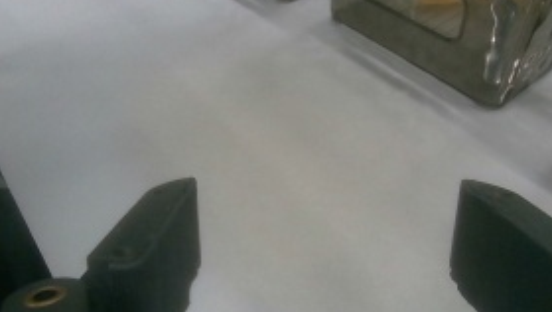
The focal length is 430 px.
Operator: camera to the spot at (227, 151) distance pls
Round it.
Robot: about 10 inches
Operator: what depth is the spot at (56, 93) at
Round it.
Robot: about 12 inches
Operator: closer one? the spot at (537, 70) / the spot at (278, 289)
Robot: the spot at (278, 289)
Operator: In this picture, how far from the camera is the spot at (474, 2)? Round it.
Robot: about 9 inches
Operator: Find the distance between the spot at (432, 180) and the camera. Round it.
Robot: about 9 inches
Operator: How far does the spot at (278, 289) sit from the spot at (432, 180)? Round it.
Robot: about 4 inches
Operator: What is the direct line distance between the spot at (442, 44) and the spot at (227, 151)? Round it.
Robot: about 6 inches
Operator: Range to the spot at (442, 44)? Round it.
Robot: about 10 inches
